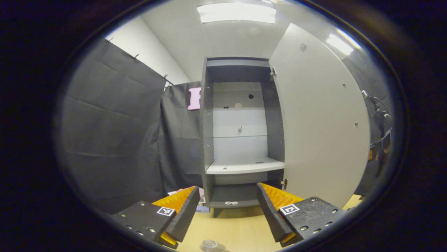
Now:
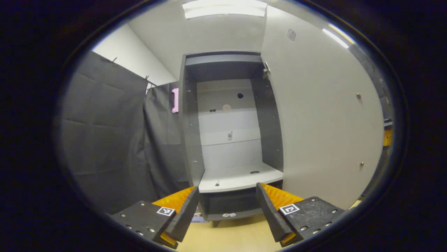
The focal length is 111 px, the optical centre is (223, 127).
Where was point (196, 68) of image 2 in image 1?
[215, 69]
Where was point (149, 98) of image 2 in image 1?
[167, 95]
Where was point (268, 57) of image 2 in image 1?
[277, 63]
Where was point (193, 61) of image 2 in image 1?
[213, 63]
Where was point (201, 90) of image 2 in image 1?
[217, 90]
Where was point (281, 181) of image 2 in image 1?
[282, 170]
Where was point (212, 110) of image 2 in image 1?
[225, 107]
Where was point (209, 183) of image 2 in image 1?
[217, 167]
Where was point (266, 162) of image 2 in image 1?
[270, 156]
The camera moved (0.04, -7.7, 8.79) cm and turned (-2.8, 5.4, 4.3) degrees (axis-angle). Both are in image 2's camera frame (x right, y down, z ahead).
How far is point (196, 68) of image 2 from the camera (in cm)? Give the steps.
Same point in image 1: (215, 69)
Lens distortion: too large to triangulate
Depth ≈ 48.6 cm
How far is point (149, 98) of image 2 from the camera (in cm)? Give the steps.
Same point in image 1: (167, 95)
Lens distortion: too large to triangulate
Depth ≈ 107.3 cm
